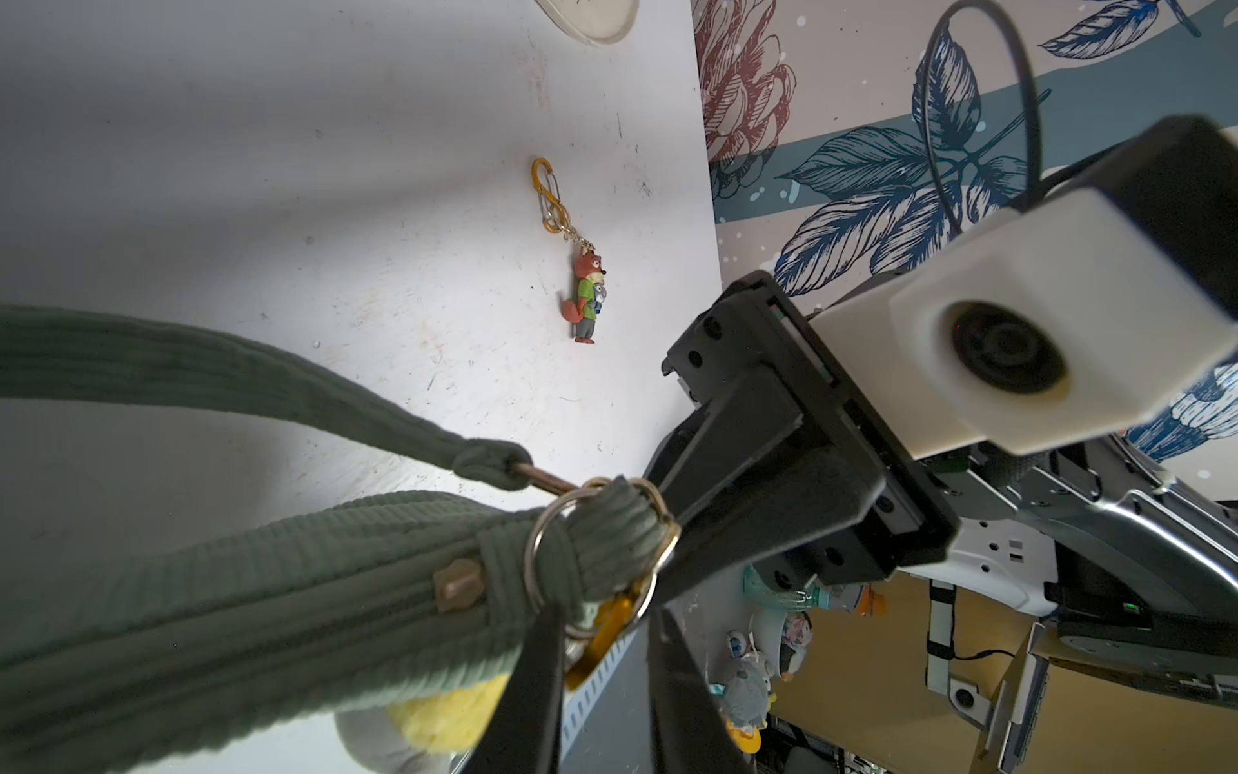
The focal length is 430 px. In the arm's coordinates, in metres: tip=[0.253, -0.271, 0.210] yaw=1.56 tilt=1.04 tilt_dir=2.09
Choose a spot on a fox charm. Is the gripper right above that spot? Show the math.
Fox charm: pixel (587, 295)
Where the gripper would land: (587, 614)
Gap right in the picture ≈ 0.220 m
Gap up in the picture ≈ 0.111 m
Picture right, in the arm's axes = (cos(yaw), sin(yaw)) = (cos(1.56), sin(1.56)) = (0.011, 1.000)
Picture up, in the arm's axes = (-sin(yaw), cos(yaw)) = (-1.000, 0.011)
Move = gap right × picture right + gap up × picture up = 0.220 × (0.011, 1.000) + 0.111 × (-1.000, 0.011) = (-0.109, 0.221) m
Goal = tip + move = (0.253, -0.271) + (-0.109, 0.221) = (0.144, -0.050) m
Length of the move = √((-0.109)² + 0.221²) = 0.246 m
Lined up (within 0.02 m)? 0.246 ≥ 0.02, so no
